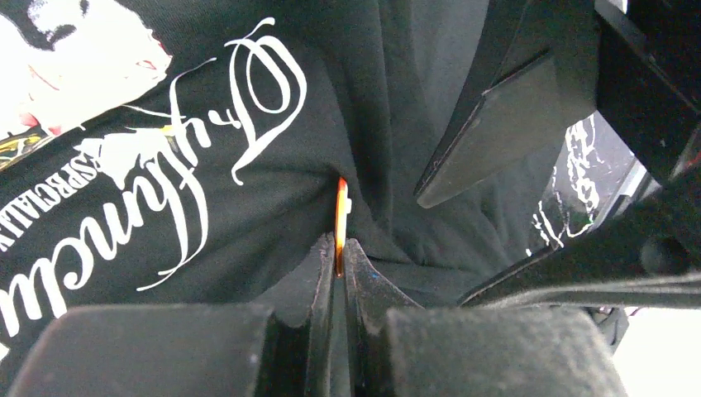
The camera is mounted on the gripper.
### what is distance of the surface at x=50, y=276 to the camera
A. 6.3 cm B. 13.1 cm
B

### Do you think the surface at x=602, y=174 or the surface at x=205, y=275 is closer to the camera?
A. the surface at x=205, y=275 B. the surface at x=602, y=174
A

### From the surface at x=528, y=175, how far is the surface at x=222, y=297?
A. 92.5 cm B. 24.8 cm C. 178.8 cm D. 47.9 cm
B

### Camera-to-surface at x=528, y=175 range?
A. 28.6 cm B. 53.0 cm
A

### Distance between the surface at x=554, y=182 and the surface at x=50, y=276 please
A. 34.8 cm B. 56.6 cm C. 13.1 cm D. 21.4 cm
A

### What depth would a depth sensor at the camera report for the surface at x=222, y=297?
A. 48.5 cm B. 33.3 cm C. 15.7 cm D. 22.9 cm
C

